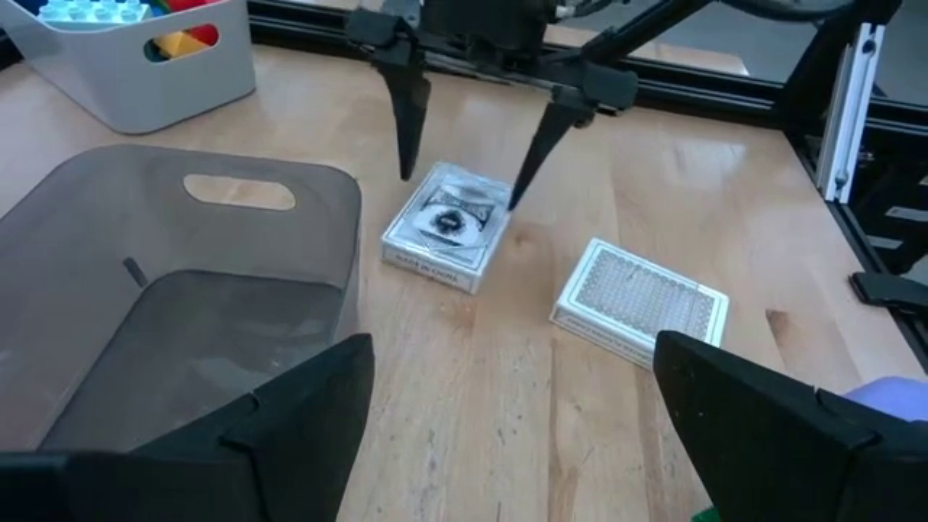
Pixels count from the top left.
[request] In the image, is the pack seen at [445, 229] down or up with respect to the grey tub seen at [173, 319]?
[reply] up
[request] If the robot's other arm moved the pack seen at [445, 229] into line with this gripper, toward which side of the image would it move it?
[reply] right
[request] State which way the grey tub seen at [173, 319] must move sideways for it to be horizontally centred in the photo.
[reply] right
[request] Moving forward 28 cm, would the gripper's fingertips stop short of the pack seen at [445, 229]?
[reply] no
